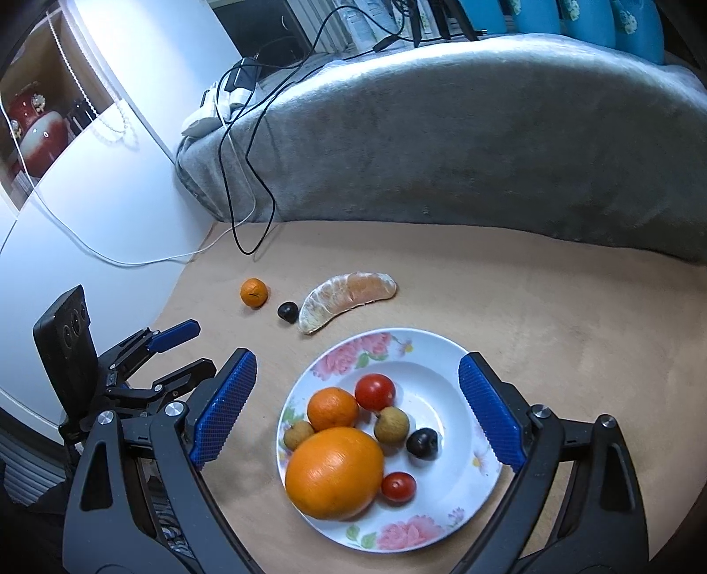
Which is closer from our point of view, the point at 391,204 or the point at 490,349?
the point at 490,349

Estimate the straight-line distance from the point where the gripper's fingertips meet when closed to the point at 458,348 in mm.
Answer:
92

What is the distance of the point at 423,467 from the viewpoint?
16.3 centimetres

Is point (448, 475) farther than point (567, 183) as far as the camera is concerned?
No

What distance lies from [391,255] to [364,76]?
192 mm

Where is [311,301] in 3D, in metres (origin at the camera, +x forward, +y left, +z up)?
(0.284, 0.046, -0.024)

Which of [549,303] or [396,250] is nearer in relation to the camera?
[549,303]

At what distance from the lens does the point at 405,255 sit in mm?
297

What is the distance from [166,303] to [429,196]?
0.521 meters

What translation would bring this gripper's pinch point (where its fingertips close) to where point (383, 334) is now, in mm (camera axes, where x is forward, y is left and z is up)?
(90, -22, -9)

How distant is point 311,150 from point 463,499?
0.353 metres

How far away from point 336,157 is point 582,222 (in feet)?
0.886

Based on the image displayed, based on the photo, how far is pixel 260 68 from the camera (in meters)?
0.340

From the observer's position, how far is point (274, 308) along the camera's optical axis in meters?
0.331

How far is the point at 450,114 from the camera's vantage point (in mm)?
185

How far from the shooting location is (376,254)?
1.032 ft

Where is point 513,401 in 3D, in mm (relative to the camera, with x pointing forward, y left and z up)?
(72, -52, -40)

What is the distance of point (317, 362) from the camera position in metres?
0.229

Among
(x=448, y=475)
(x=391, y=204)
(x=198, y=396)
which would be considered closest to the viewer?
(x=198, y=396)

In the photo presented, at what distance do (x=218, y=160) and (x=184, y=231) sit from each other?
0.701 ft

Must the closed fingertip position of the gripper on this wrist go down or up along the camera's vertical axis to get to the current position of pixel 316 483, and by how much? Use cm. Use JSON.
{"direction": "down", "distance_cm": 8.7}

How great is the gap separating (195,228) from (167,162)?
159 millimetres

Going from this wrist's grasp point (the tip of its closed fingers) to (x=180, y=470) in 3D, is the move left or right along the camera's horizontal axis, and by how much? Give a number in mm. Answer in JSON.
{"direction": "left", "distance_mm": 44}

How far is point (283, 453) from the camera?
0.616 ft

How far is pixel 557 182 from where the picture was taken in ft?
0.593

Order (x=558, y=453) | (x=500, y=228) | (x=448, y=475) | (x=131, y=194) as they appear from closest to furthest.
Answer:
(x=558, y=453) < (x=448, y=475) < (x=500, y=228) < (x=131, y=194)

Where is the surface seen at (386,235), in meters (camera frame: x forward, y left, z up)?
(0.328, -0.038, 0.054)
